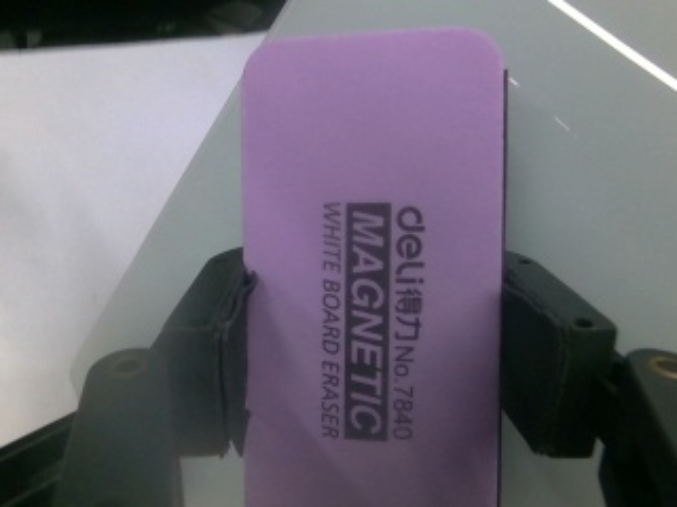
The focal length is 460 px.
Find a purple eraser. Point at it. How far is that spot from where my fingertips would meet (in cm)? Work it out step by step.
Where the fingertips would meet: at (361, 279), depth ≈ 11.2 cm
Purple eraser: at (373, 106), depth ≈ 8.6 cm
Ahead = object depth - fingertip depth = 8.6 - 11.2 = -2.6 cm
Right of the fingertips ≈ 0.0 cm
Down from the fingertips ≈ -3.4 cm
Total distance = sqrt(ahead^2 + right^2 + down^2) = sqrt((-2.6)^2 + 0.0^2 + (-3.4)^2) = 4.3 cm
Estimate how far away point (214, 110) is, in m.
0.42
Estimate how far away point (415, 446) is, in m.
0.09
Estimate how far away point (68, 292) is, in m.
0.28
